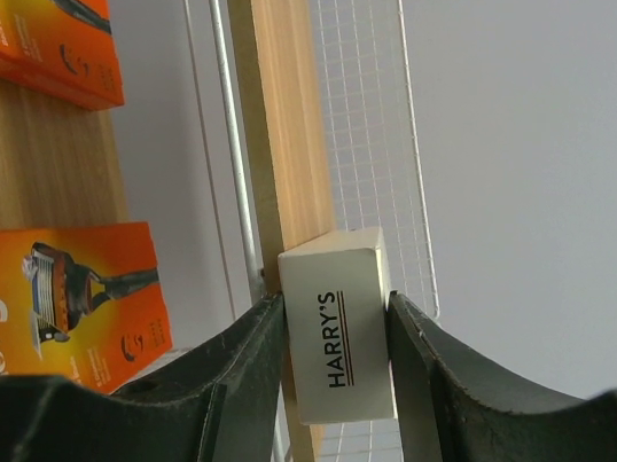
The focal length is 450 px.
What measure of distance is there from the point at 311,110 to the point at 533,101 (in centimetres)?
23.0

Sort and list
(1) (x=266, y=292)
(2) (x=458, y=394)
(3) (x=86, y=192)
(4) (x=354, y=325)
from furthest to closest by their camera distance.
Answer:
(3) (x=86, y=192), (1) (x=266, y=292), (4) (x=354, y=325), (2) (x=458, y=394)

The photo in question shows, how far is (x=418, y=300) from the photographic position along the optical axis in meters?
0.341

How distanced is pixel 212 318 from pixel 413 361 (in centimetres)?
36.4

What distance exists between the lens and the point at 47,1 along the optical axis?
278 mm

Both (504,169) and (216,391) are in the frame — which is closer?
(216,391)

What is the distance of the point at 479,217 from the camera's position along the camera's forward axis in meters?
0.405

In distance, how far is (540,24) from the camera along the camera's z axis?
1.267 ft

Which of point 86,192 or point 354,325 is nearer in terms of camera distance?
point 354,325

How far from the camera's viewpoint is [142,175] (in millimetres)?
425

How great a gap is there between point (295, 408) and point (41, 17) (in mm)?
262

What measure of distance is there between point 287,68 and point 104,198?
7.71 inches

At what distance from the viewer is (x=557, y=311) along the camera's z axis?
1.312 feet

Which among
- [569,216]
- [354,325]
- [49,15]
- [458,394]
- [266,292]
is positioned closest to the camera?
[458,394]

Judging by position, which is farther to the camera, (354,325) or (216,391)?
(354,325)

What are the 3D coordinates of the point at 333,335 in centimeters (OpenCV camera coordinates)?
(0.8, 3.2, 13.8)

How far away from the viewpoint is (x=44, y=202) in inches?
11.01

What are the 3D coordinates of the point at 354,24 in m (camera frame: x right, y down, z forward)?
(0.035, -0.154, 0.340)

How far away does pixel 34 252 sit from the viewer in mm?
235

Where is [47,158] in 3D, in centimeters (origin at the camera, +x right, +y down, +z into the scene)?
(-16.0, -4.4, 28.8)

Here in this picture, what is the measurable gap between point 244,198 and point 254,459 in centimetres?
8.8

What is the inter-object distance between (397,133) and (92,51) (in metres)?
0.217

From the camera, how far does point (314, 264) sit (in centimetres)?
13.8
